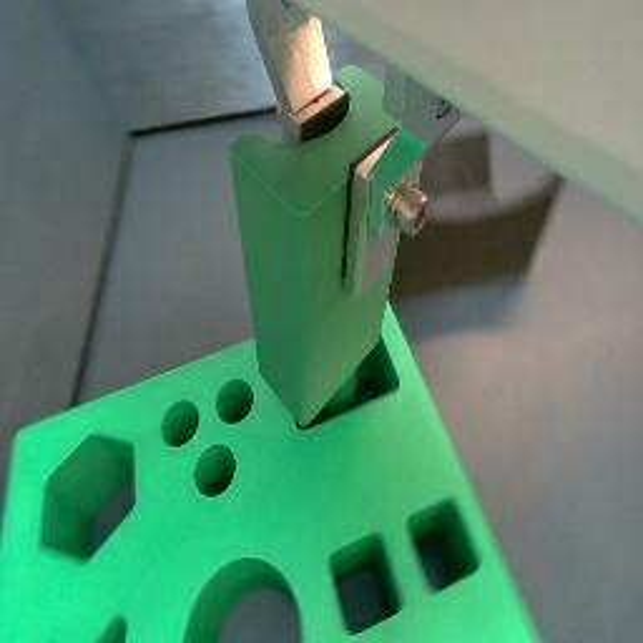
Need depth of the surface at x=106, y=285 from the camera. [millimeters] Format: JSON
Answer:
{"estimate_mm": 347}
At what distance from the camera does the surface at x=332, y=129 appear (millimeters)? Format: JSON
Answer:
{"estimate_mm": 132}
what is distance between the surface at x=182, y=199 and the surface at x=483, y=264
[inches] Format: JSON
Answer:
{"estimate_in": 11.3}
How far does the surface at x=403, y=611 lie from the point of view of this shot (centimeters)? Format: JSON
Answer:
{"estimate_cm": 17.2}
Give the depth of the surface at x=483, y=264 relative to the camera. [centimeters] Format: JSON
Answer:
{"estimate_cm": 30.8}
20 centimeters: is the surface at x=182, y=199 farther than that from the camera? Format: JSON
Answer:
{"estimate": true}
